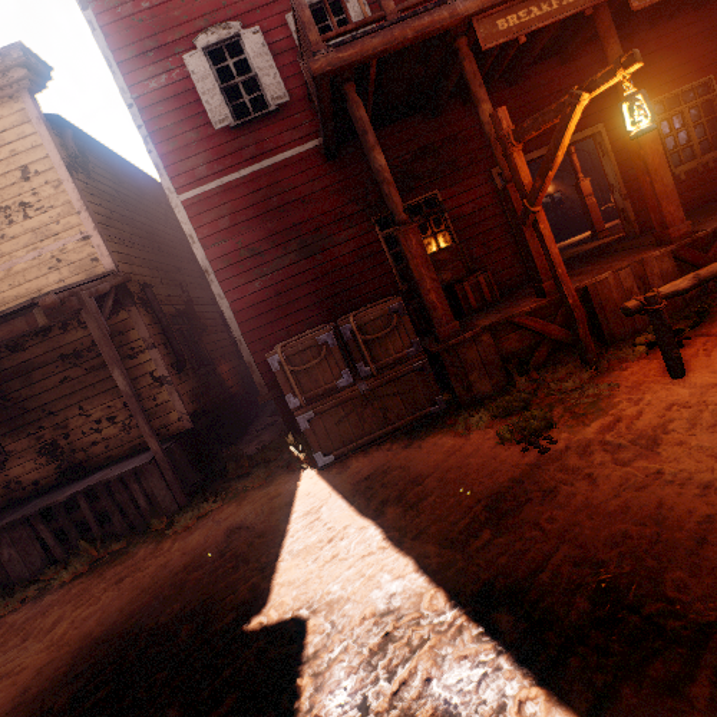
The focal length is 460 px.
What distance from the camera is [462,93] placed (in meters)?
8.63

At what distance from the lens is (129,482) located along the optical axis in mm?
7287

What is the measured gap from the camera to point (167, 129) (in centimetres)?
864

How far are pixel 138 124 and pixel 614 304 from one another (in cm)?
869

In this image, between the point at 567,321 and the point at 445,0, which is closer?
the point at 445,0

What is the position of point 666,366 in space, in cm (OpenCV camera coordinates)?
(314, 8, 448)

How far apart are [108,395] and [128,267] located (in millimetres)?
2523

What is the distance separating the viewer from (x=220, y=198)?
8783mm

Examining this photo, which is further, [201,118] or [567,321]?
[201,118]

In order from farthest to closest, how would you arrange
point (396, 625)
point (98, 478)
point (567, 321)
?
point (98, 478)
point (567, 321)
point (396, 625)

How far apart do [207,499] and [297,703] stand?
513cm

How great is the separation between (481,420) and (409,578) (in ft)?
8.20

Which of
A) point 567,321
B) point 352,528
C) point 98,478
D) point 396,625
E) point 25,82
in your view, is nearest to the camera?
point 396,625

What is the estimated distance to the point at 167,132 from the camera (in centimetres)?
864

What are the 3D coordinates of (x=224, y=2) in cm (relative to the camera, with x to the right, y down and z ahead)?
(-239, -644, 840)

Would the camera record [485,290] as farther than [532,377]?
Yes

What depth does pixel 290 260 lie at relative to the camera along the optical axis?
893cm

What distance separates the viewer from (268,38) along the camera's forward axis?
848cm

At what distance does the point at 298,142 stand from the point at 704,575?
345 inches

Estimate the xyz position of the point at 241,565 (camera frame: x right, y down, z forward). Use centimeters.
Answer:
(-116, 209, 473)

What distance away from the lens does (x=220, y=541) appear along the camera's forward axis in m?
5.63

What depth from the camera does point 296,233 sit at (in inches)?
349

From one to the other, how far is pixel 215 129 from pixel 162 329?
12.9 feet
